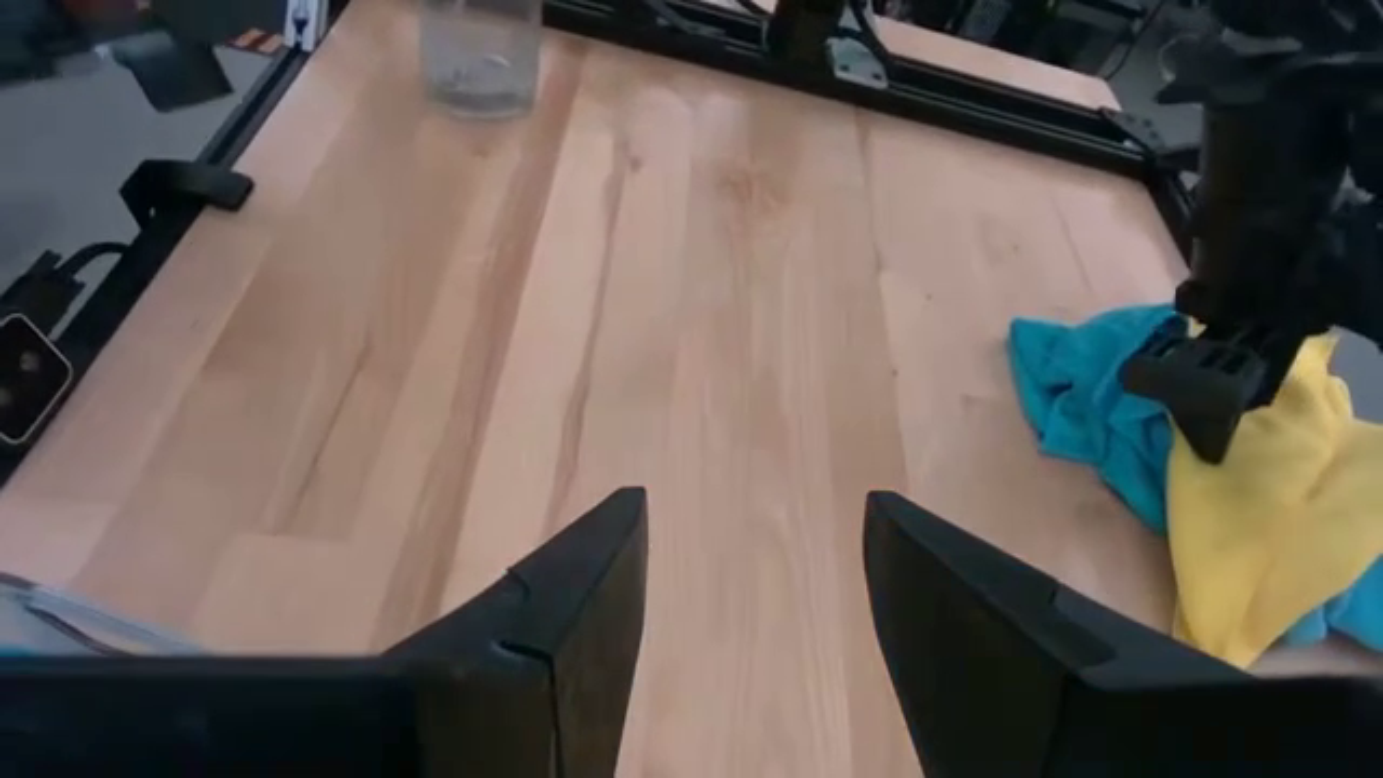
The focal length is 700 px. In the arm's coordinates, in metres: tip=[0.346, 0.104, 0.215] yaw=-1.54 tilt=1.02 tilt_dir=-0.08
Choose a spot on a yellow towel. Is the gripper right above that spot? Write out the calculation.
Yellow towel: at (1276, 511)
Where the gripper would land: (625, 769)
Offset right in the picture ~ 0.344 m
Offset up in the picture ~ 0.130 m
Picture right, in the arm's axes = (cos(yaw), sin(yaw)) = (cos(-1.54), sin(-1.54)) = (0.031, -1.000)
Picture up, in the arm's axes = (-sin(yaw), cos(yaw)) = (1.000, 0.031)
Move = offset right * picture right + offset up * picture up = 0.344 * (0.031, -1.000) + 0.130 * (1.000, 0.031) = (0.141, -0.340) m
Target = tip + move = (0.346, 0.104) + (0.141, -0.340) = (0.487, -0.236) m
Distance to move = sqrt(0.141**2 + (-0.340)**2) = 0.368 m
Lined up (within 0.02 m)? 0.368 >= 0.02, so no
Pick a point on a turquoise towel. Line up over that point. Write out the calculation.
Turquoise towel: at (1103, 428)
Where the gripper would land: (625, 769)
Offset right in the picture ~ 0.281 m
Offset up in the picture ~ 0.194 m
Picture right, in the arm's axes = (cos(yaw), sin(yaw)) = (cos(-1.54), sin(-1.54)) = (0.031, -1.000)
Picture up, in the arm's axes = (-sin(yaw), cos(yaw)) = (1.000, 0.031)
Move = offset right * picture right + offset up * picture up = 0.281 * (0.031, -1.000) + 0.194 * (1.000, 0.031) = (0.203, -0.275) m
Target = tip + move = (0.346, 0.104) + (0.203, -0.275) = (0.549, -0.171) m
Distance to move = sqrt(0.203**2 + (-0.275)**2) = 0.342 m
Lined up before the move (within 0.02 m)? 0.342 >= 0.02, so no
